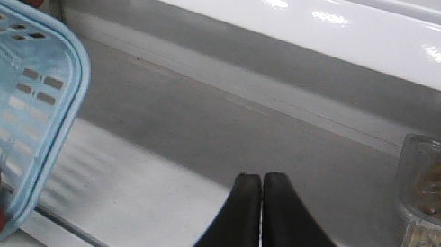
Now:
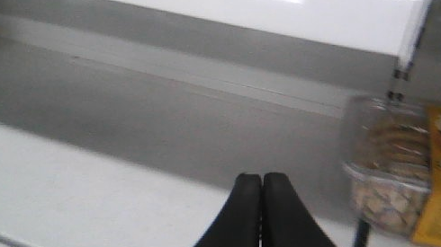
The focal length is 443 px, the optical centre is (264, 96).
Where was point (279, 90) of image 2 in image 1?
[333, 117]
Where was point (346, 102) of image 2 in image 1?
[404, 140]
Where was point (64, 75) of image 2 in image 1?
[126, 75]
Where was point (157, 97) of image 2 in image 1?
[211, 108]
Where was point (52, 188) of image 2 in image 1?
[104, 183]
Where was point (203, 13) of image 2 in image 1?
[293, 40]
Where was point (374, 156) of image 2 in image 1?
[431, 202]
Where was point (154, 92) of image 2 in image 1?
[209, 102]
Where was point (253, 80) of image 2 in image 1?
[308, 104]
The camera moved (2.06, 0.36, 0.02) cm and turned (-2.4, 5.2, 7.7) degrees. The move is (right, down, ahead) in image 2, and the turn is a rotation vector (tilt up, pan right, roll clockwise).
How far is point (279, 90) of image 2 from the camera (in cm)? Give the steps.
Match in image 1: (333, 117)
Lens distortion: small
With the camera's turn undone = (333, 117) rotated by (2.4, -5.2, -7.7) degrees = (293, 92)
Disparity in x = 293 − 279 = 14 px
Pixels from centre = 293 − 264 = 29 px
Depth = (focal length × move right − pixels from centre × move ahead) ÷ disparity = (443 × 2.06 − 29 × 0.02) ÷ 14 = (912.58 − 0.58) ÷ 14 = 912 ÷ 14 = 65.1 cm
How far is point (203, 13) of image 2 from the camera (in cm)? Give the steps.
Match in image 1: (293, 40)
Lens distortion: small
With the camera's turn undone = (293, 40) rotated by (2.4, -5.2, -7.7) degrees = (244, 20)
Disparity in x = 244 − 203 = 41 px
Pixels from centre = 244 − 264 = -20 px
Depth = (focal length × move right − pixels from centre × move ahead) ÷ disparity = (443 × 2.06 − (-20) × 0.02) ÷ 41 = (912.58 − (-0.4)) ÷ 41 = 912.98 ÷ 41 = 22.3 cm
